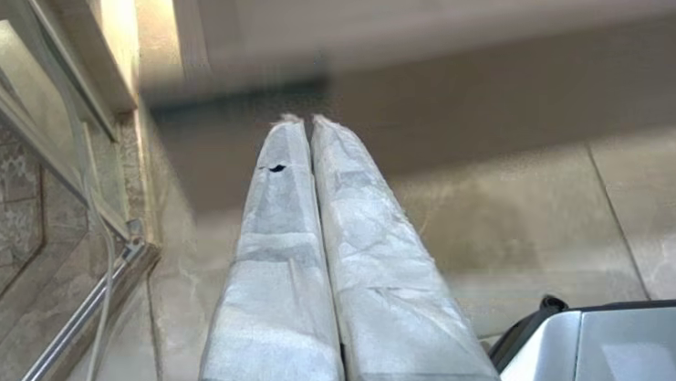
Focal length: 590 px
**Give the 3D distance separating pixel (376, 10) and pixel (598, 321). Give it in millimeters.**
310

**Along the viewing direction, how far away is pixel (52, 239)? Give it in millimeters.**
664

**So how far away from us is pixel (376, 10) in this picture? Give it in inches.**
21.2

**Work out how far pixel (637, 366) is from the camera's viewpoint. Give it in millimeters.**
474

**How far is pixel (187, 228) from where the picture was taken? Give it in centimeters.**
71.5

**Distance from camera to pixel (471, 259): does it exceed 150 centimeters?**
No

